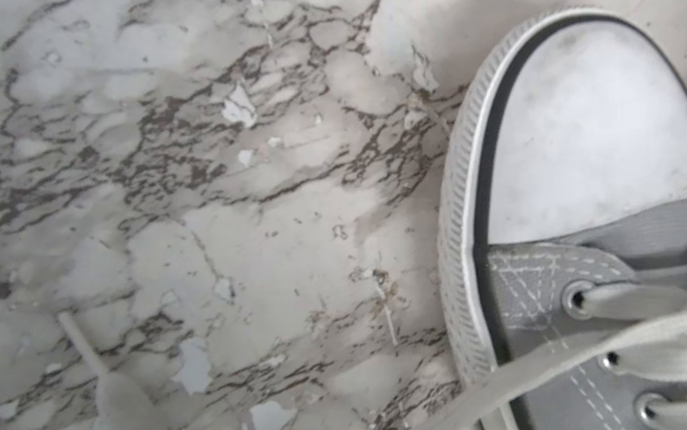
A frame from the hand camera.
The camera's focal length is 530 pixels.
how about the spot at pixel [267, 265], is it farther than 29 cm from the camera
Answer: no
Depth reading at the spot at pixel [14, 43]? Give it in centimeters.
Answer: around 16.0 cm
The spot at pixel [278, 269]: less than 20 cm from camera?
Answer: yes
